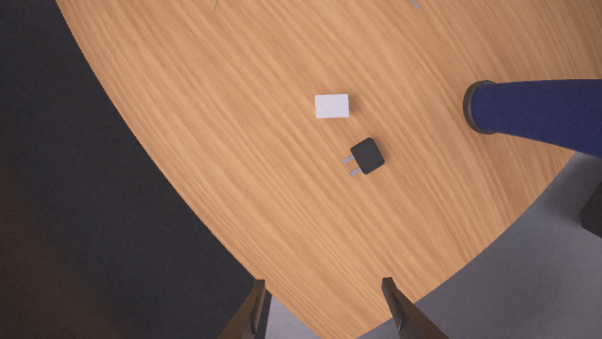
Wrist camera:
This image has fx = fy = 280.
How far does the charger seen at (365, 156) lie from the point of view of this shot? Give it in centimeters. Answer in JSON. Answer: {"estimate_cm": 38.7}
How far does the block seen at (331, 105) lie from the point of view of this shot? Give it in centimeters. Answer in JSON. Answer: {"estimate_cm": 36.6}
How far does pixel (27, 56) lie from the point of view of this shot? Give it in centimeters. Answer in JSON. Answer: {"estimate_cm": 45.8}
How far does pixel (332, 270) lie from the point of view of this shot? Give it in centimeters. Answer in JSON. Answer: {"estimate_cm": 45.1}
